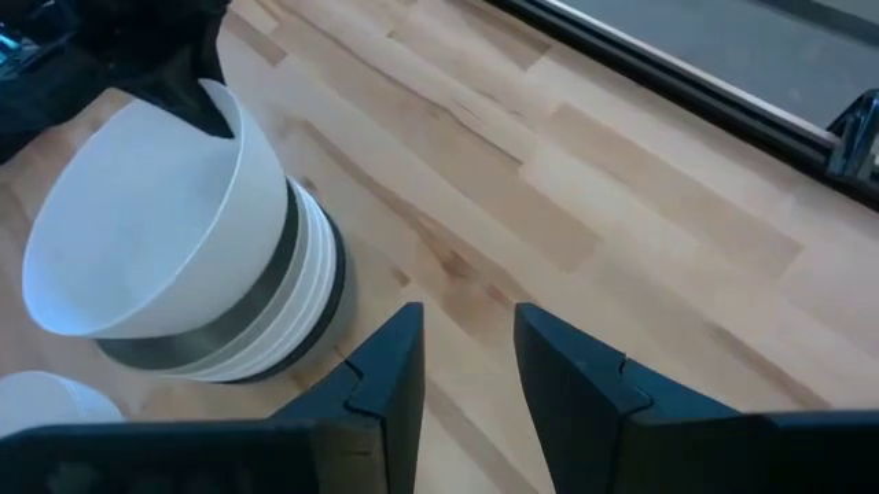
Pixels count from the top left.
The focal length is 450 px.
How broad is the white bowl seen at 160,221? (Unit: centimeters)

15

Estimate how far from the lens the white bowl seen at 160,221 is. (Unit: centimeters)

30

